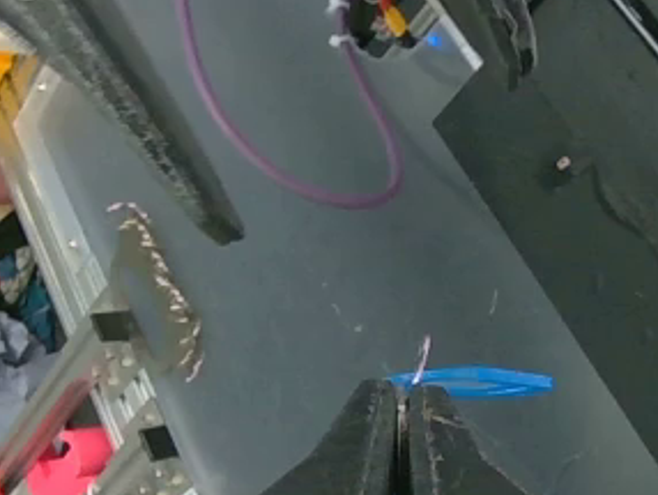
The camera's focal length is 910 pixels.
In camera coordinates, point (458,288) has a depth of 57.1 centimeters.
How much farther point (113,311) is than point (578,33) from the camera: 31.8 centimeters.
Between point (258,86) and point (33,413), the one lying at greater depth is point (33,413).
